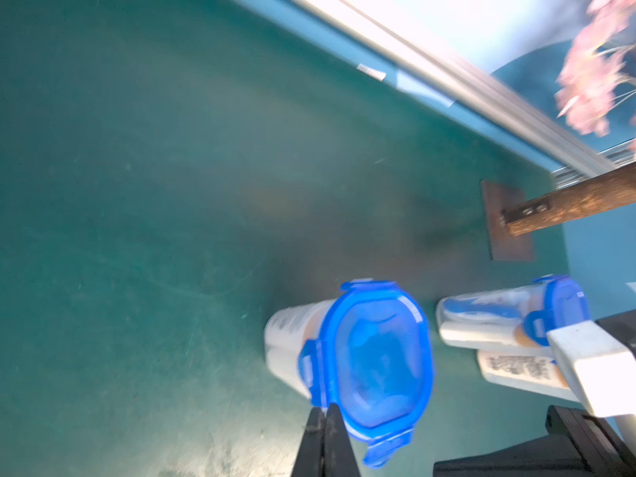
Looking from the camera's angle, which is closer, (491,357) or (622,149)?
(491,357)

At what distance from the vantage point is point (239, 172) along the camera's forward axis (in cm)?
28.8

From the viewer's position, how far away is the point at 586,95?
314mm

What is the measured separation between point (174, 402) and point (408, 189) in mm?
367

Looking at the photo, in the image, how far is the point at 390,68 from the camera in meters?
0.404

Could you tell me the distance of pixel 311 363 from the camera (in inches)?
5.54

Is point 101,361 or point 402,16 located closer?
point 101,361

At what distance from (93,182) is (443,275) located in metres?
0.421

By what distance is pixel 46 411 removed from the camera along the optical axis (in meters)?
0.187

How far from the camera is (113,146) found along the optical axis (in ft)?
0.797

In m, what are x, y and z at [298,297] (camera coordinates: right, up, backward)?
(-0.021, -0.062, -0.287)

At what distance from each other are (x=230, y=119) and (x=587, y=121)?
1.364 feet

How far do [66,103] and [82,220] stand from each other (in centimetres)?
9.4

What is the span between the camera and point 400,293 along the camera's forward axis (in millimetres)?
168

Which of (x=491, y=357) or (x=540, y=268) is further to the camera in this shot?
(x=540, y=268)

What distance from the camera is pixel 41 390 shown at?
0.189m

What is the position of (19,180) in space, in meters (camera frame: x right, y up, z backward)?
(-0.226, 0.041, -0.211)
